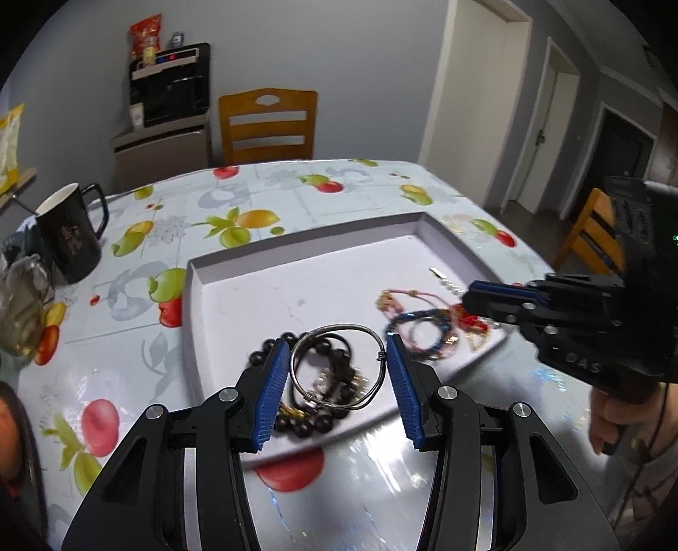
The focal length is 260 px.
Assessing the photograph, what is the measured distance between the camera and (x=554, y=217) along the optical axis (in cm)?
274.0

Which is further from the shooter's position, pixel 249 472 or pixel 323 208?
pixel 323 208

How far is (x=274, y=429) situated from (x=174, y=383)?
0.308ft

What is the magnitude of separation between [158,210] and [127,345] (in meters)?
0.269

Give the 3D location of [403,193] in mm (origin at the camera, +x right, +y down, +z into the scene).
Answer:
(119, -162, 461)

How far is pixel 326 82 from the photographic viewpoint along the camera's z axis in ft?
3.459

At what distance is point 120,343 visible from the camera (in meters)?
0.184

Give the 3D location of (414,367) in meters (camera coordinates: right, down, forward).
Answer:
(0.029, 0.034, 0.094)

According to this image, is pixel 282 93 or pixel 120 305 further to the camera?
pixel 282 93

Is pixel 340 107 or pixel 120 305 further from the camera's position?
pixel 340 107

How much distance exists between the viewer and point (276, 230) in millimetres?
334

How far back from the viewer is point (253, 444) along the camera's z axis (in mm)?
63

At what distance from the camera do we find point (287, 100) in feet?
2.922

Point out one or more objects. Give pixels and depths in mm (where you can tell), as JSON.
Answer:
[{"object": "black bead bracelets", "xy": [316, 420]}, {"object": "grey tray", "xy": [297, 242], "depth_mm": 273}, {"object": "silver wire bangle", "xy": [339, 367]}]

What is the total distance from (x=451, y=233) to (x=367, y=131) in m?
1.308

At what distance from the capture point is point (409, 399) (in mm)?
80

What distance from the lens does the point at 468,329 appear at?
0.787ft

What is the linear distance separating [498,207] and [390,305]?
8.997ft
